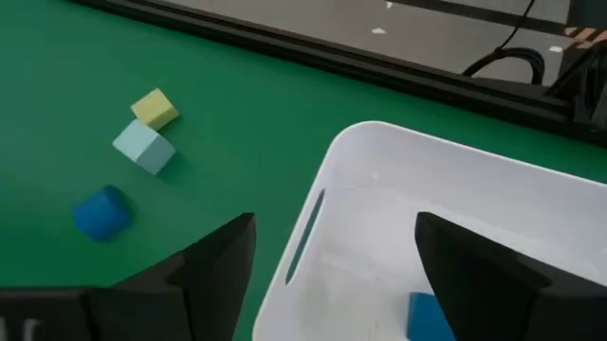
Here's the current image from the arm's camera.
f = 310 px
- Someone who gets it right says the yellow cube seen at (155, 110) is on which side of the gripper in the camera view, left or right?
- Left
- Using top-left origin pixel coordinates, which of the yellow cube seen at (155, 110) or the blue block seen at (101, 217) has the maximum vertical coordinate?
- The blue block
